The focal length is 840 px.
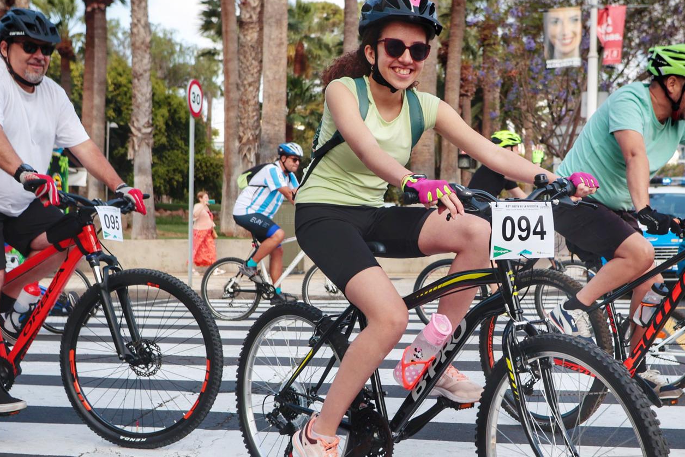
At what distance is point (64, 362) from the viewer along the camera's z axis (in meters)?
4.25

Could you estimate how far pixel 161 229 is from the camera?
3044 cm

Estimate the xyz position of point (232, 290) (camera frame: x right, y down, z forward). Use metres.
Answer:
(-1.26, 0.71, 9.77)

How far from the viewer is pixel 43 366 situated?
262 inches

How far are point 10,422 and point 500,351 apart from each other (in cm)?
335

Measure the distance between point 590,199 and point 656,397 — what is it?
138cm

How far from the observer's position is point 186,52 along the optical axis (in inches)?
2305

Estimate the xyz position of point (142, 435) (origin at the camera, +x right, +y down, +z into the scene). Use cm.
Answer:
(-98, 102, 420)

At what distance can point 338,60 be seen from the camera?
3.41 m

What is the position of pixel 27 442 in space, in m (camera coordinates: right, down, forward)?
(-1.64, 1.11, 4.48)

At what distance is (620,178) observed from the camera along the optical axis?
181 inches

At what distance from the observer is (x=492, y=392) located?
269 cm

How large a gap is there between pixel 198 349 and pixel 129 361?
0.35 meters

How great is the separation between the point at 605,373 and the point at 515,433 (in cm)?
40

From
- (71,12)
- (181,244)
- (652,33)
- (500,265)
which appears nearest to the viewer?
(500,265)

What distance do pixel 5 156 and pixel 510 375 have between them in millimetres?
2668

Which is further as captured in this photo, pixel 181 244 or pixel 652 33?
pixel 652 33

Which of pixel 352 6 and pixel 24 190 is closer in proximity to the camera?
pixel 24 190

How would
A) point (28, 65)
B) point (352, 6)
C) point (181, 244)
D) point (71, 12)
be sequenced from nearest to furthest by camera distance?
point (28, 65) → point (181, 244) → point (352, 6) → point (71, 12)

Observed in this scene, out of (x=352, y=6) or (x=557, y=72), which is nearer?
(x=557, y=72)

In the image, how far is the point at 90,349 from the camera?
13.7ft

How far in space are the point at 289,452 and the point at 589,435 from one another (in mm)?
1313

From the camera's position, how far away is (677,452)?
4.15 meters
